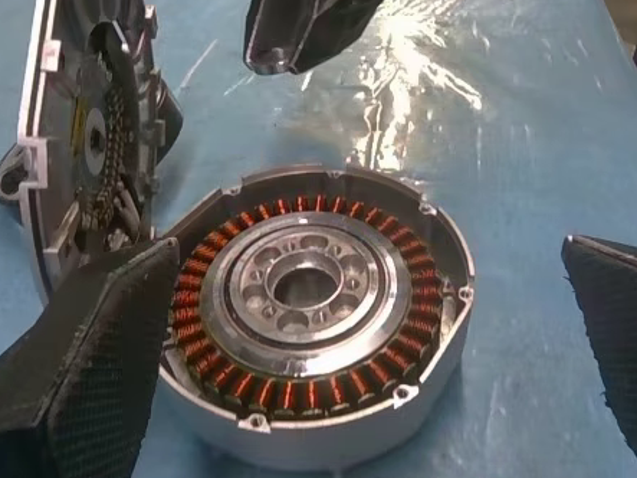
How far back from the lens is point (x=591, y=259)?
9 cm.

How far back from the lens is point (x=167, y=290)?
10 cm.

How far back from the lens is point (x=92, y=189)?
13 cm.

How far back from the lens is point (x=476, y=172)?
23 cm.

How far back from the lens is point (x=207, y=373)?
15 cm.

